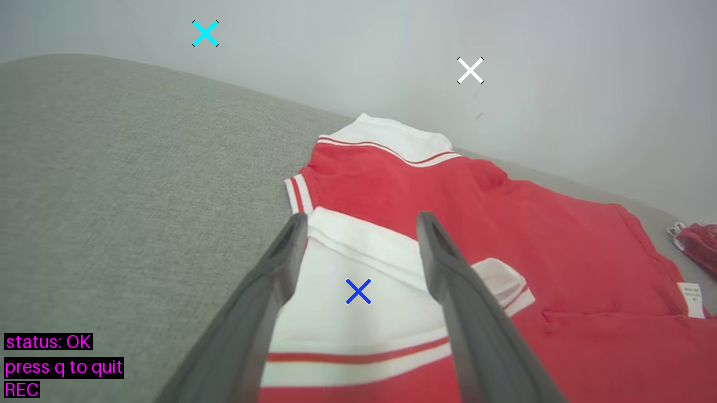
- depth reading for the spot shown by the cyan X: 15.2 inches
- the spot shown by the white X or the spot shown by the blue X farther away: the spot shown by the white X
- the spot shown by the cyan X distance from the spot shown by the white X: 16.5 inches
